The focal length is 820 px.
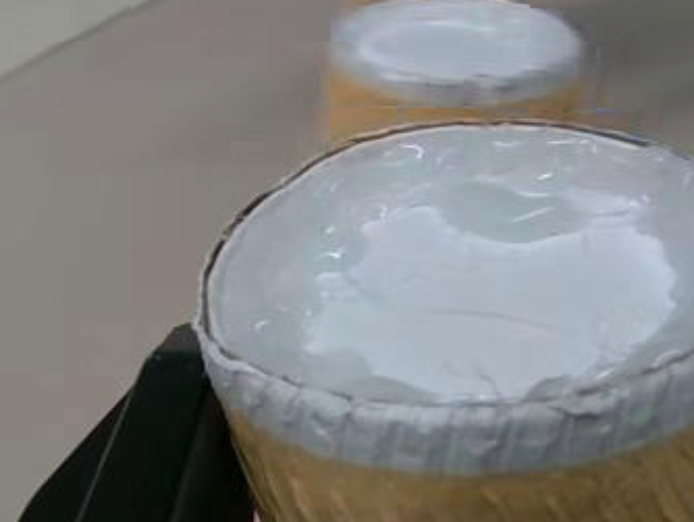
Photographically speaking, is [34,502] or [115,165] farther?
[115,165]

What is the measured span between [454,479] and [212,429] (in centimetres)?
2.8

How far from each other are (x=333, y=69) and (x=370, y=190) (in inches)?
3.96

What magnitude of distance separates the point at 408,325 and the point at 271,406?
1.5cm

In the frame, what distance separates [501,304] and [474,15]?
127mm

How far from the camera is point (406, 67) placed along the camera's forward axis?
164mm

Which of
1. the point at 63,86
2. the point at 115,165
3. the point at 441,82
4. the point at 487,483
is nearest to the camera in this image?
the point at 487,483

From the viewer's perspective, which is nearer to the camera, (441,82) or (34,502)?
(34,502)

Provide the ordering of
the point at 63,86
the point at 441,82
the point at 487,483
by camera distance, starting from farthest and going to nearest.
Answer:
1. the point at 63,86
2. the point at 441,82
3. the point at 487,483

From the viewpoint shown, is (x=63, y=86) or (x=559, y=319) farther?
(x=63, y=86)

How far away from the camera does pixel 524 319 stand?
70 millimetres

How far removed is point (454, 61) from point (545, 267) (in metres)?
0.097

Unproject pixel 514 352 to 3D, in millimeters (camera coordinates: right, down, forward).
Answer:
(14, 7, 66)

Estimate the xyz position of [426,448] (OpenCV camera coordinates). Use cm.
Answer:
(0.5, 1.3, 5.5)

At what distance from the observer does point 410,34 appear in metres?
0.178

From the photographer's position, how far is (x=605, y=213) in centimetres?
8.0

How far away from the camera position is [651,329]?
0.213ft

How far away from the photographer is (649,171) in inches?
3.26

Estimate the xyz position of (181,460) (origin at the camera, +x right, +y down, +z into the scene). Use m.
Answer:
(-0.014, 0.017, 0.069)

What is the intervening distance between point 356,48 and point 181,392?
115 millimetres

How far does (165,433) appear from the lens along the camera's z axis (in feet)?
0.237

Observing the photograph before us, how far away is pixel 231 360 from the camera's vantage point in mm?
67

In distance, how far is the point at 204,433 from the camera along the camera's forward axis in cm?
7.3
